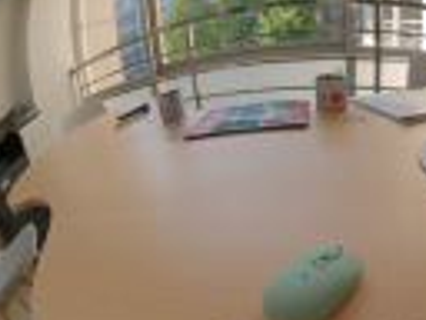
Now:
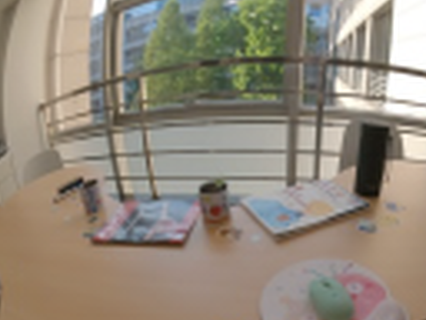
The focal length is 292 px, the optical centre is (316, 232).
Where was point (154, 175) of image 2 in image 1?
hidden
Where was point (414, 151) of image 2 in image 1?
out of view
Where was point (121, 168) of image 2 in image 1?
hidden
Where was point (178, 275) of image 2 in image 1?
[315, 146]
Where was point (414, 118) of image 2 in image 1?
out of view
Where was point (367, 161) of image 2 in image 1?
out of view
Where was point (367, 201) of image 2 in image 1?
out of view
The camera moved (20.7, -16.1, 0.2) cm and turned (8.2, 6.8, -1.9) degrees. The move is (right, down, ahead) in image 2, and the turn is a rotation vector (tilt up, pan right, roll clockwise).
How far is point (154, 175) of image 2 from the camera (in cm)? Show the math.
Same point in image 1: hidden, so can't triangulate
Depth by eye ≈ 207.6 cm
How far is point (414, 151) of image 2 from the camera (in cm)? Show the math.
Same point in image 1: out of view, so can't triangulate
Depth by eye ≈ 205.7 cm
